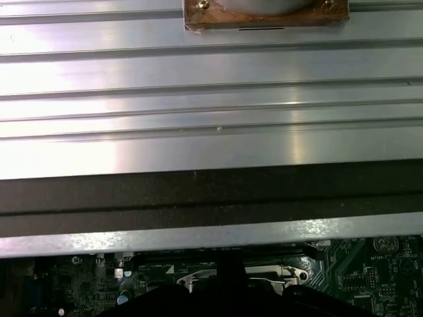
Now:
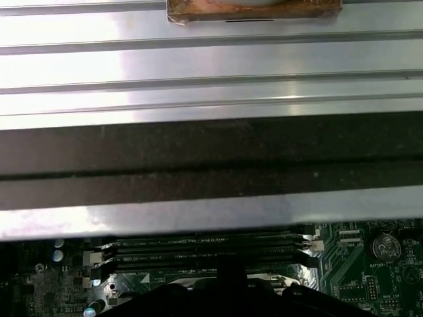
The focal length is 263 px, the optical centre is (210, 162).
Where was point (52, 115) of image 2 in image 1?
[77, 119]
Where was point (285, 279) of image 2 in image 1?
[295, 269]
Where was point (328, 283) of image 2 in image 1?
[332, 274]
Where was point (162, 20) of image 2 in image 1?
[179, 28]
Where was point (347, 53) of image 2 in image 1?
[354, 60]
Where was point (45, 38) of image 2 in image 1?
[69, 46]
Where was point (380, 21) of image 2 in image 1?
[385, 29]
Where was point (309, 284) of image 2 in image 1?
[316, 275]
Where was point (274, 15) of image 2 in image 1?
[285, 24]
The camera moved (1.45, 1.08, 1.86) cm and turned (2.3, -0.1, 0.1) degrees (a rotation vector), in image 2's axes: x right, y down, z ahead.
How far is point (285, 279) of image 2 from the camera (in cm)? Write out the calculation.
Same point in image 1: (295, 269)
Lens distortion: small
With the camera's turn undone = (295, 269) rotated by (-2.3, 0.1, -0.1) degrees = (297, 281)
Disparity in x = 297 - 285 = 12 px
Pixels from centre = 297 - 210 = 87 px
Depth = (focal length * move right - pixels from centre * move ahead) / disparity = (263 * 1.45 - 87 * 1.86) / 12 = (381.35 - 161.82) / 12 = 219.53 / 12 = 18.3 cm
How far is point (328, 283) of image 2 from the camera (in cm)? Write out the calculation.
Same point in image 1: (332, 274)
Lens distortion: small
With the camera's turn undone = (332, 274) rotated by (-2.3, 0.1, -0.1) degrees = (335, 287)
Disparity in x = 335 - 328 = 7 px, too small to triangulate
Estimated depth ~ 18.2 cm
